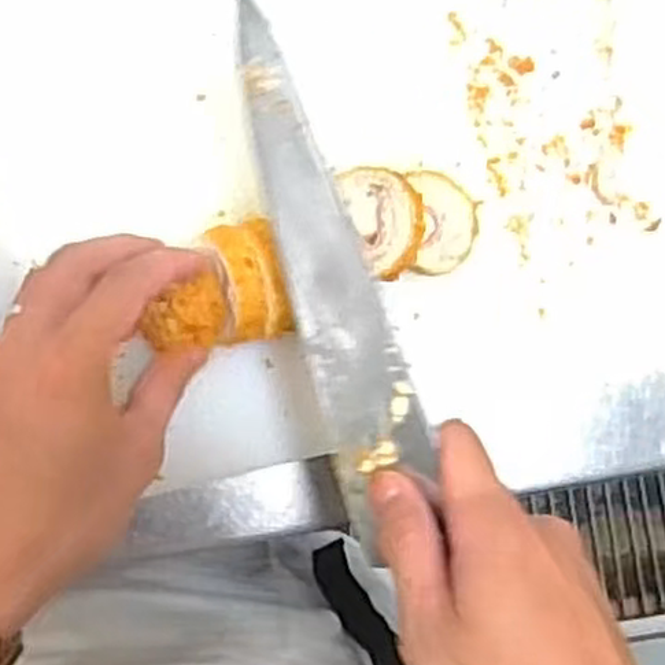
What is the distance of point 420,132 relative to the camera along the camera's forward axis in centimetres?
48.3

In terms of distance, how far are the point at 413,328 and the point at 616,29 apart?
0.181 metres

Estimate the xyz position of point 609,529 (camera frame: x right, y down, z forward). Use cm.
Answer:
(39.3, 28.1, 142.9)

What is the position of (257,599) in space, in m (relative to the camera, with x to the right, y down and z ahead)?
(-0.043, 0.151, 0.549)

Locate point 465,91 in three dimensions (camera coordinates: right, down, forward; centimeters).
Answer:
(6.5, -11.9, 48.3)

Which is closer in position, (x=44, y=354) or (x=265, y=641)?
(x=44, y=354)

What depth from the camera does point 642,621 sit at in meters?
1.446

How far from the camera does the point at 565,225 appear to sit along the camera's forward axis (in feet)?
1.597

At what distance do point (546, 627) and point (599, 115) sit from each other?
0.891 ft

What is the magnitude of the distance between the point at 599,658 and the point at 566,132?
0.868 feet

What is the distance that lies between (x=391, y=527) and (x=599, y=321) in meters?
0.181

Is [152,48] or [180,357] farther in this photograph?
[152,48]

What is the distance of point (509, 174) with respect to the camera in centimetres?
48.3

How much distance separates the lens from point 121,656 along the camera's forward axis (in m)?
0.461

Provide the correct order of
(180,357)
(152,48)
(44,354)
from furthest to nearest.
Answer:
(152,48) → (180,357) → (44,354)

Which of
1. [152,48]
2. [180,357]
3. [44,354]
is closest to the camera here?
[44,354]

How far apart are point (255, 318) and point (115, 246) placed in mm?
70

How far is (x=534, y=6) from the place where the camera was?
490 millimetres

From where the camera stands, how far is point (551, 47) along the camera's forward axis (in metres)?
0.490

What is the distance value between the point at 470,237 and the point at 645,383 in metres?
0.118

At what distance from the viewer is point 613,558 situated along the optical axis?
142.9 centimetres

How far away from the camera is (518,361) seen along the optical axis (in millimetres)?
484

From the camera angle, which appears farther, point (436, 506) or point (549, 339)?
point (549, 339)
